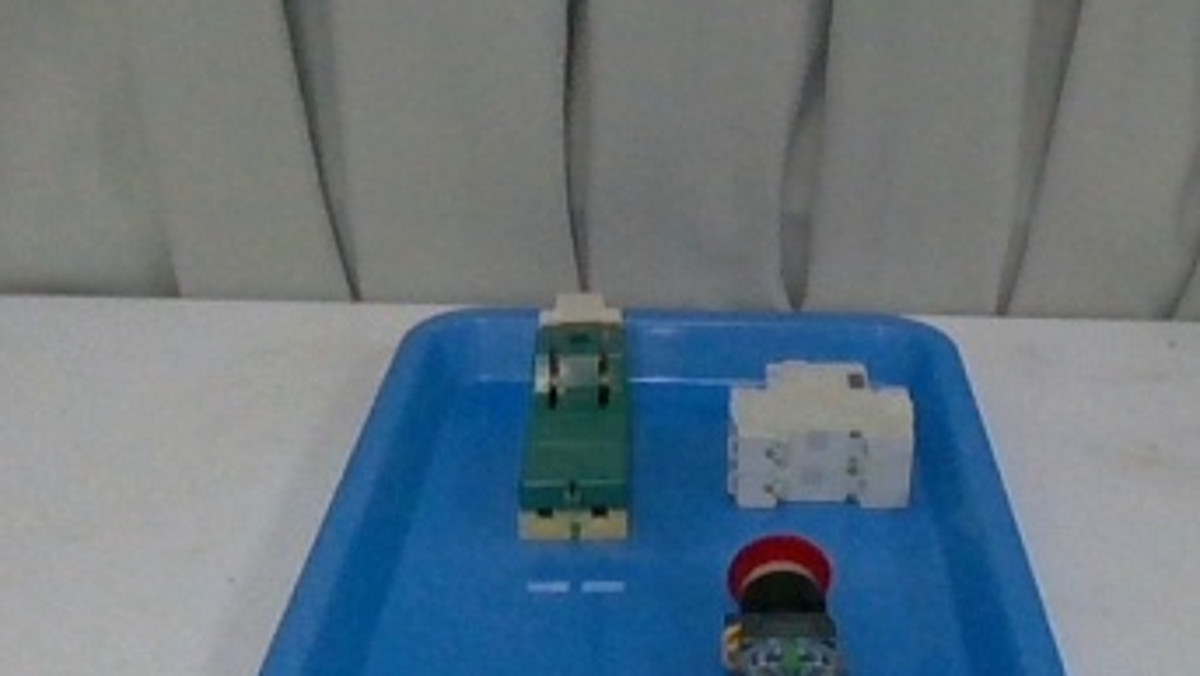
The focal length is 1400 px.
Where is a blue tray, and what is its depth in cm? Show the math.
Pixel: (456, 663)
Endpoints: (306, 565), (1026, 565)
Size in pixels = 1026 - 306 = 720 px
Real size ≈ 25.9 cm
Distance from the camera = focal length × real size / size in pixels = 1400 × 25.9 / 720 = 50.4 cm
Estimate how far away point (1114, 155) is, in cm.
68.1
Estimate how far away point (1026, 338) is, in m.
0.73
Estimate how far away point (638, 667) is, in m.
0.50
